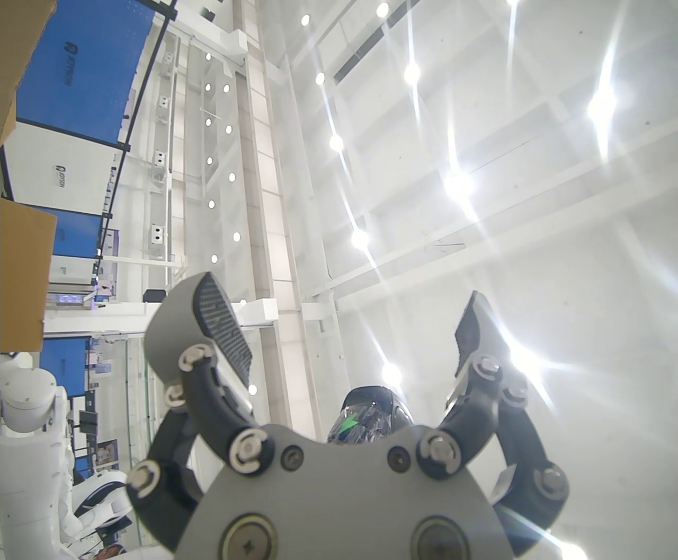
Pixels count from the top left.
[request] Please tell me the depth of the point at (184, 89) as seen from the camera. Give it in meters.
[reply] Roughly 7.184 meters.
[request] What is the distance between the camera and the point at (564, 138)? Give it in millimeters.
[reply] About 3409 millimeters from the camera.
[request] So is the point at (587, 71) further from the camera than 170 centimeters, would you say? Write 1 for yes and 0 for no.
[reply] 1
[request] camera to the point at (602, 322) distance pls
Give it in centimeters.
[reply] Looks like 319.5 centimeters.
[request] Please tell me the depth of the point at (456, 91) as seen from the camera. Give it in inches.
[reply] About 159.1 inches.
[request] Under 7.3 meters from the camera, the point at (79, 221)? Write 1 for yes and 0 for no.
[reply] 1
